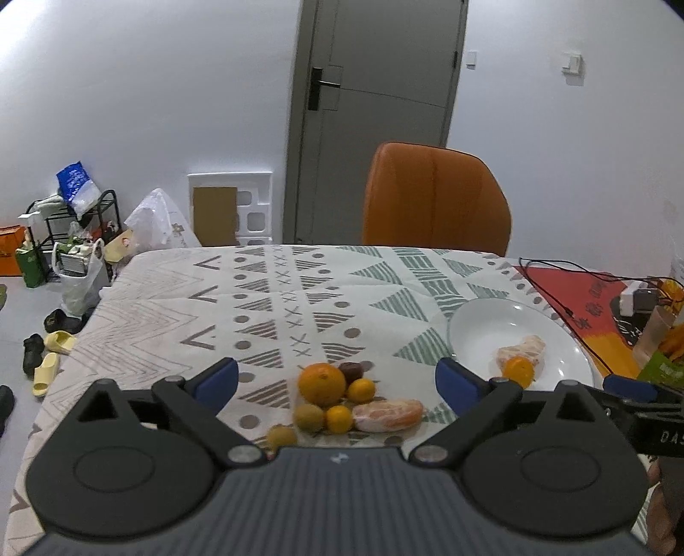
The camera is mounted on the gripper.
Input: Along the viewing direction, how far away is the patterned tablecloth at pixel (150, 300)? (in centimetres) Leave out the unit.
Output: 37.7
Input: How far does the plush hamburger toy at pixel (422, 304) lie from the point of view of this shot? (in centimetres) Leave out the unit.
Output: plush hamburger toy not visible
Input: Where in the image can you see the dark plum-like fruit?
Output: (352, 371)
Input: Locate a greenish round fruit and estimate the distance from the camera (centimetres).
Output: (309, 417), 25.7 cm
Input: Depth estimate for the orange chair, please. (in centimetres) Leave out the unit.
Output: 83.9
